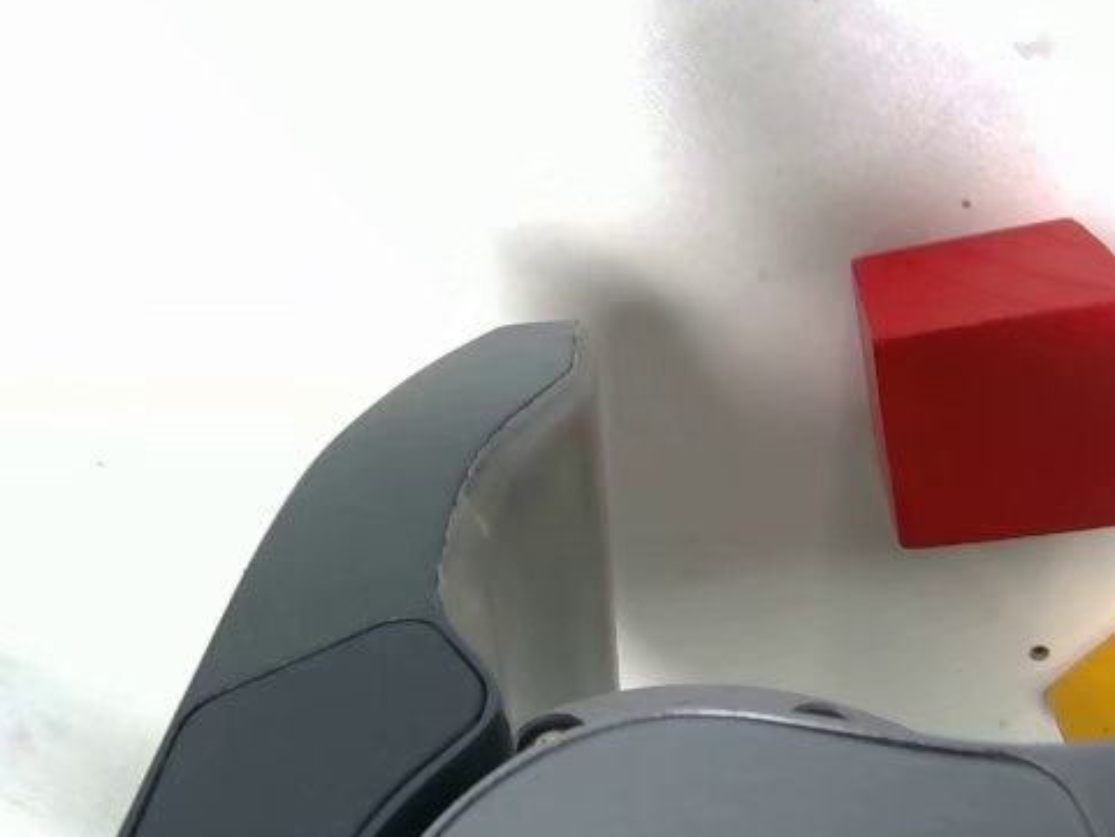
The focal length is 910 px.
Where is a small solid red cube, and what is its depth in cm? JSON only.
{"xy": [1011, 341], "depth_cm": 13.5}
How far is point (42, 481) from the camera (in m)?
0.230
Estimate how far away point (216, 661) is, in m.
0.075
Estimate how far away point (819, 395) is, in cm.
18.6
